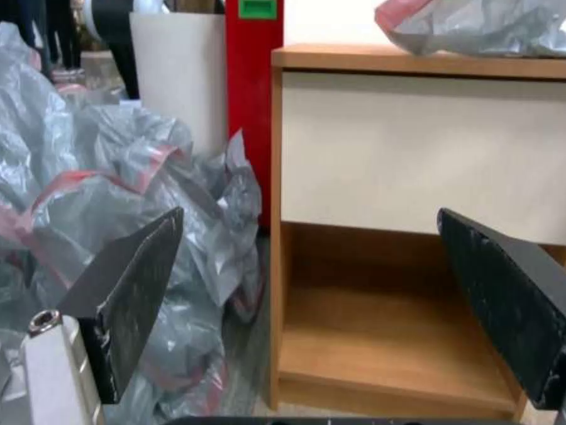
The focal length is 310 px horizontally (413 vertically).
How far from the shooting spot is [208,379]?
1.840ft

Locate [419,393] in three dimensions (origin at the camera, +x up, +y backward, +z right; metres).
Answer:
(-0.215, -0.488, 0.216)

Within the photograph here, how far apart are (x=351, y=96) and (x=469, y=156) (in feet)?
0.48

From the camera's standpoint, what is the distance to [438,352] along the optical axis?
544mm

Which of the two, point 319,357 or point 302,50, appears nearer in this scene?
point 302,50

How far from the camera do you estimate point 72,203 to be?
0.33 metres

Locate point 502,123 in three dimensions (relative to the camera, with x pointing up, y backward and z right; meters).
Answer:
(0.074, -0.340, 0.243)

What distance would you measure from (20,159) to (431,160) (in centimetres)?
48.7

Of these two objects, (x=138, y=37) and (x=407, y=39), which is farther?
(x=138, y=37)

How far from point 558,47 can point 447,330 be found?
0.40 m

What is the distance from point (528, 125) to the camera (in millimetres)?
337

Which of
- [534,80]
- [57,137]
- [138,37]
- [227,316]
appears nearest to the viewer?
[534,80]

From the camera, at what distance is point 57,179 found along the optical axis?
34.7 cm

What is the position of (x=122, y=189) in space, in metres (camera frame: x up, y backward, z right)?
(0.024, -0.423, -0.221)

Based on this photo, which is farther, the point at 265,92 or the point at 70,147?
the point at 265,92

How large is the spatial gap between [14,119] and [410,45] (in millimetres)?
567

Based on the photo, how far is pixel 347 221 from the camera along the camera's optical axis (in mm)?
404

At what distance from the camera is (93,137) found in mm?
528

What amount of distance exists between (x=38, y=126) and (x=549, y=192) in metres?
0.71

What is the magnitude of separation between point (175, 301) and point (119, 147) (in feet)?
0.83

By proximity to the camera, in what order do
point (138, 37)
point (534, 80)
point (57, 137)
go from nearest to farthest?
point (534, 80) < point (57, 137) < point (138, 37)

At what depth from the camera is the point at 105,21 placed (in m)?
1.21

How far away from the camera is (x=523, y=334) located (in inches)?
3.14
